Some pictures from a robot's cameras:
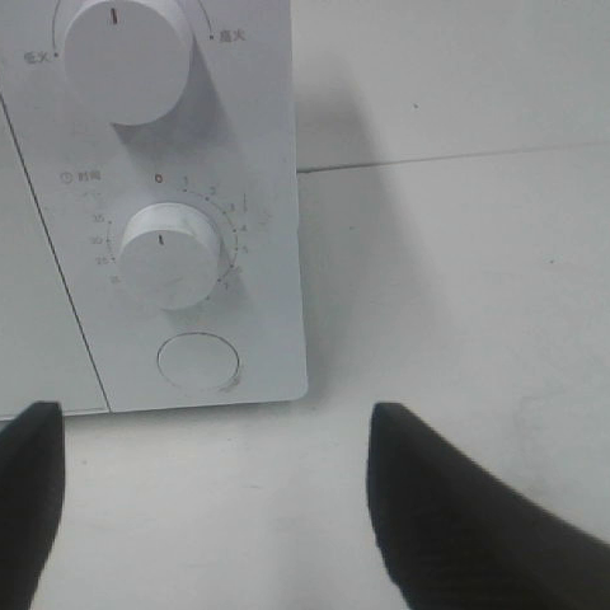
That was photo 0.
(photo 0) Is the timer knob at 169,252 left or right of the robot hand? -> left
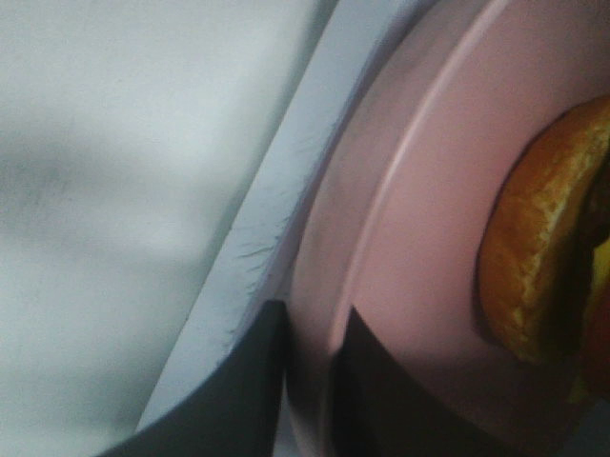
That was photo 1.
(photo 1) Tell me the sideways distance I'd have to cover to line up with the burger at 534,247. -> 7.3 cm to the right
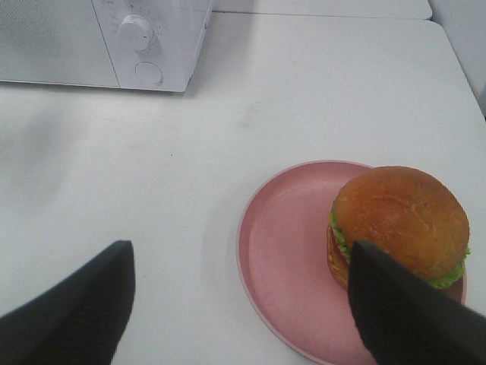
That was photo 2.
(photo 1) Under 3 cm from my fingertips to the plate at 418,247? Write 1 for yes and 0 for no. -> 0
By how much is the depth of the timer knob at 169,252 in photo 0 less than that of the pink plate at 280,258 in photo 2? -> 14.9 cm
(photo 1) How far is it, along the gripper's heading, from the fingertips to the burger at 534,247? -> 3.4 cm
